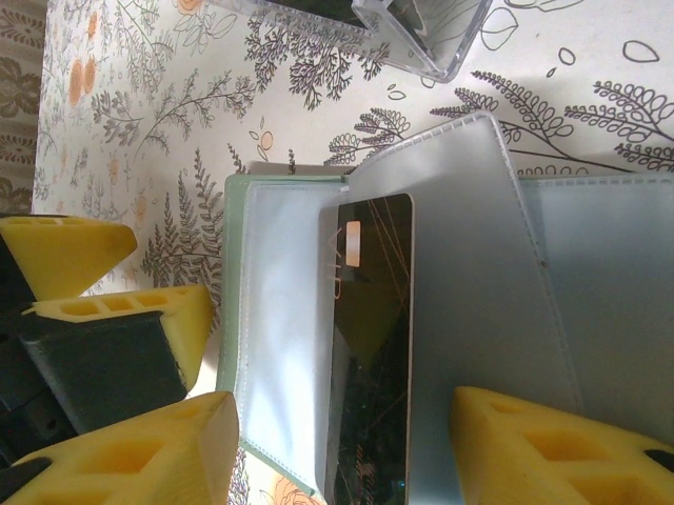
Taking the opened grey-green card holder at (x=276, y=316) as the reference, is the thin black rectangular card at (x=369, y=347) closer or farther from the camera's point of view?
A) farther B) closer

B)

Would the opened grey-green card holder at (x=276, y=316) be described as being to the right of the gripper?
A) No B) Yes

A)

